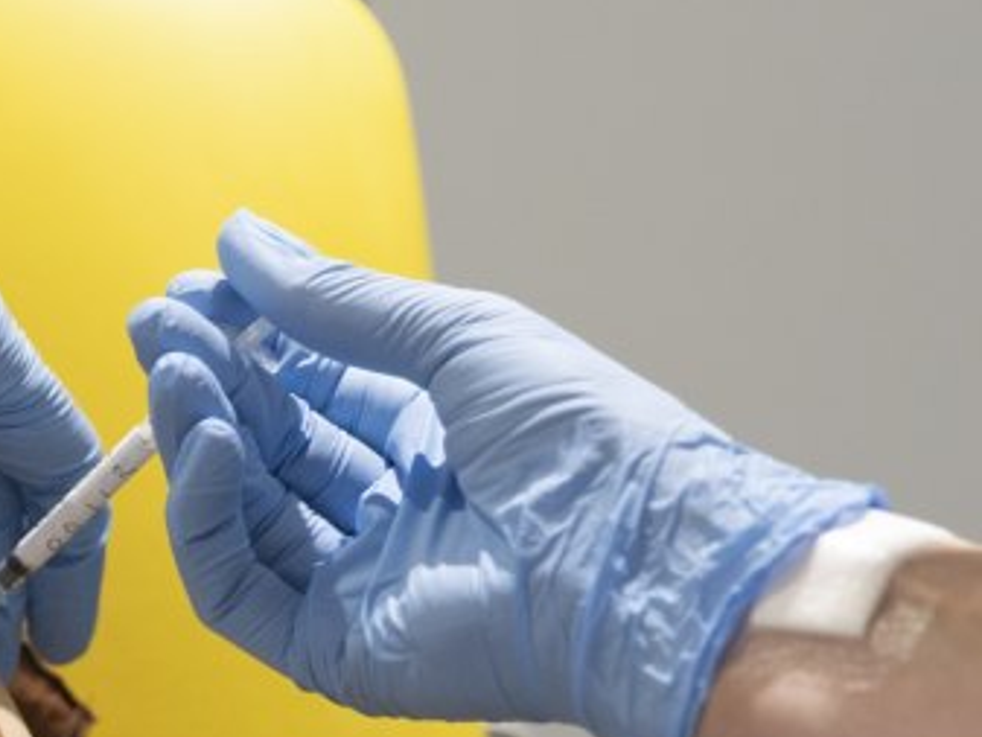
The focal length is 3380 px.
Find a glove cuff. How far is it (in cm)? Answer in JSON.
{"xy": [697, 589], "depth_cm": 77.1}
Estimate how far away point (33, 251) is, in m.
1.083
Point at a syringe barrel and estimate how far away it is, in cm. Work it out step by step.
Position in the image: (85, 499)
Edge pixels: (24, 563), (152, 432)
Size in pixels = √((152 − 24)² + (563 − 432)²) = 183 px
Actual size ≈ 4.9 cm
Distance = focal length × actual size / size in pixels = 3380 × 4.9 / 183 = 90.5 cm
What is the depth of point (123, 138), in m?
1.099
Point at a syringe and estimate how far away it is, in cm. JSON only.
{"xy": [74, 511], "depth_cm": 89.7}
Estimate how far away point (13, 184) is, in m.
1.088
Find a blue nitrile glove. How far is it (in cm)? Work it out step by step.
Position in the image: (458, 499)
Edge pixels: (132, 336), (744, 616)
Size in pixels = √((744 − 132)² + (616 − 336)²) = 673 px
Actual size ≈ 16.6 cm
Distance = focal length × actual size / size in pixels = 3380 × 16.6 / 673 = 83.4 cm
